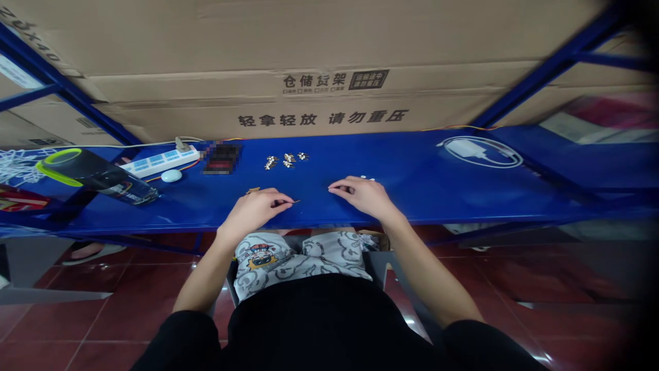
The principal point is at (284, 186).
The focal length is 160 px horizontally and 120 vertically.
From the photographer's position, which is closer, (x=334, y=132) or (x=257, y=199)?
(x=257, y=199)

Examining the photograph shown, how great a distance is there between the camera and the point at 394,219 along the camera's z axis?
292 millimetres

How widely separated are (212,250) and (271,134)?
45.7 centimetres

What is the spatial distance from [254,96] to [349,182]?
357mm

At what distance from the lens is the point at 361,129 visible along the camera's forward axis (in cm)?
52.7

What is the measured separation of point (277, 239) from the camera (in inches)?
22.71

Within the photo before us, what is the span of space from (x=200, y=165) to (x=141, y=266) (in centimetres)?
112.8

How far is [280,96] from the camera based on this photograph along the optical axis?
0.405 meters

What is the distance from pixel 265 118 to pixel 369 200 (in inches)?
15.84

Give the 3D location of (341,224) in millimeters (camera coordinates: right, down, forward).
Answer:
(190, 168, 542)

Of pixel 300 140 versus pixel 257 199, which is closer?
pixel 257 199

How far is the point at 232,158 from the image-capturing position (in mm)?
492

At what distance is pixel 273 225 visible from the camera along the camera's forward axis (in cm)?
55.3

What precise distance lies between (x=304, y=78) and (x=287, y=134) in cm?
19.9

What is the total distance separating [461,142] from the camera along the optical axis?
0.453 m

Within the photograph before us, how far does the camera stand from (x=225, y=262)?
28.4 centimetres

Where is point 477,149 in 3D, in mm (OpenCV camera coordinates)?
(512, -128, 434)

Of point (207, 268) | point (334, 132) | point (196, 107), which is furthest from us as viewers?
point (334, 132)

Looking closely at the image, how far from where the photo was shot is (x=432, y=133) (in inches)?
20.70

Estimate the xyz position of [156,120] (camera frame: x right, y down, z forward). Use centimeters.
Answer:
(-37.3, -25.2, 47.4)

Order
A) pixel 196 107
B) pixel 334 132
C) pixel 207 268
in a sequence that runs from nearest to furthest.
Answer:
pixel 207 268 → pixel 196 107 → pixel 334 132

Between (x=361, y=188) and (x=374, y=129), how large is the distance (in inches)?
14.28
